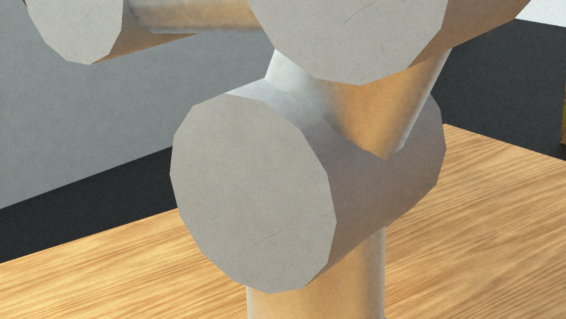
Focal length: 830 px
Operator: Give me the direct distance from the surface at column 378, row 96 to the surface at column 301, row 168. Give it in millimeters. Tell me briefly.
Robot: Just about 49 mm.
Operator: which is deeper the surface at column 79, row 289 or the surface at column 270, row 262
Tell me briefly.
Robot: Looks like the surface at column 79, row 289.
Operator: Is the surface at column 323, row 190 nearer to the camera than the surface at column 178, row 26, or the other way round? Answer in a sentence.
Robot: The nearer one is the surface at column 323, row 190.
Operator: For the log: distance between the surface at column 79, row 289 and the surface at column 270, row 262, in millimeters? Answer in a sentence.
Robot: My estimate is 294 mm.
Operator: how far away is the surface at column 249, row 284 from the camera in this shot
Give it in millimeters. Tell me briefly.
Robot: 434 mm or so.
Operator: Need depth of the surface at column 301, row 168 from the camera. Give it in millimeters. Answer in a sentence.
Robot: It's 389 mm away.
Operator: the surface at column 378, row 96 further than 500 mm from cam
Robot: no
